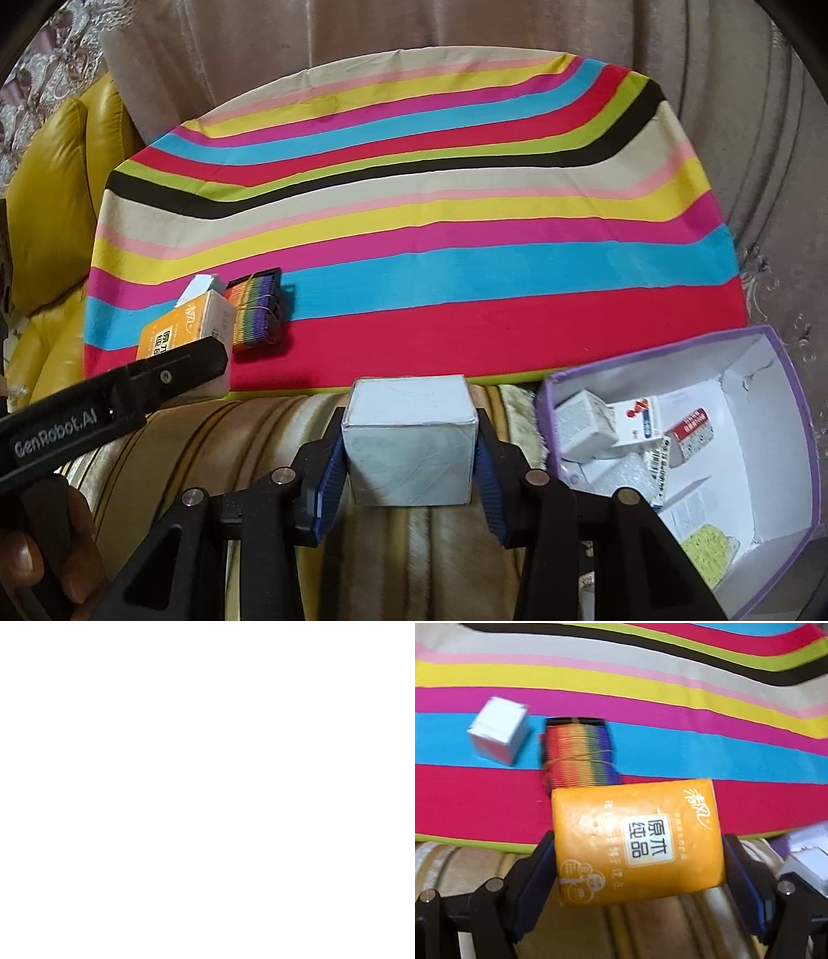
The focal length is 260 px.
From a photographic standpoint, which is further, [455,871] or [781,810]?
[781,810]

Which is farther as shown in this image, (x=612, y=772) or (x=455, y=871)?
(x=612, y=772)

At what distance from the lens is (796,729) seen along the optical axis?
14.49 inches

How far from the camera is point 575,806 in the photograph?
0.358 ft

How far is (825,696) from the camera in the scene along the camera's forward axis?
0.37 meters

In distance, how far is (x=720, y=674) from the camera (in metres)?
0.37

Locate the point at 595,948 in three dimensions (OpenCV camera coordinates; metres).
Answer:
(-0.014, 0.079, 0.110)

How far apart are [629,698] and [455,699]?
7.84 inches

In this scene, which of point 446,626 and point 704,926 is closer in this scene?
point 704,926

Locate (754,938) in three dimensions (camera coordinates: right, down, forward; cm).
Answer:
(7.9, 9.3, 12.4)

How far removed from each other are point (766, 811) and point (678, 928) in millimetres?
193

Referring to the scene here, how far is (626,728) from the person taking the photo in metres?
0.26

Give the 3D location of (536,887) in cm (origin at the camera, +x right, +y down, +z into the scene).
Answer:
(-3.1, 3.6, 8.6)

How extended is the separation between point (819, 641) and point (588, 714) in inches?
20.82

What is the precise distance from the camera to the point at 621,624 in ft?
1.22

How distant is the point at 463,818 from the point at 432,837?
3.3cm

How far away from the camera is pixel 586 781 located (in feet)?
0.58

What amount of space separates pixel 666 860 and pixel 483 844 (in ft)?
0.46

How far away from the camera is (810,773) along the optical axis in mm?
320

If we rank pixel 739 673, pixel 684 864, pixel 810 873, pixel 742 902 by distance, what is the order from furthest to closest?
1. pixel 739 673
2. pixel 810 873
3. pixel 684 864
4. pixel 742 902

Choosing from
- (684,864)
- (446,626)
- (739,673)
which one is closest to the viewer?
(684,864)

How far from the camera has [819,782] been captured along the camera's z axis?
31.8 cm

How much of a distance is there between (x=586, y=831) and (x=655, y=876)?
0.03m
